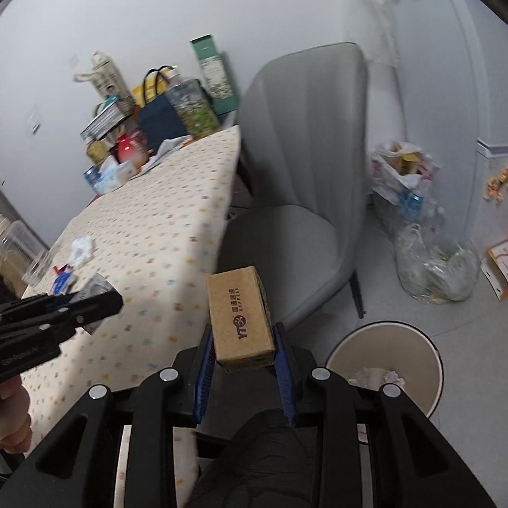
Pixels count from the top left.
is the brown cardboard box @ column 238, row 313 less than 2.4 in across
[A] No
[B] Yes
-> B
Locate the round bin @ column 395, row 346 first; is the brown cardboard box @ column 238, row 313 on its left or right side in the image?
[A] right
[B] left
-> B
Suppose the brown cardboard box @ column 238, row 313 doesn't move. Would the round bin @ column 395, row 346 have to travel farther from the camera or closer to the camera to reach it?
[A] closer
[B] farther
-> A
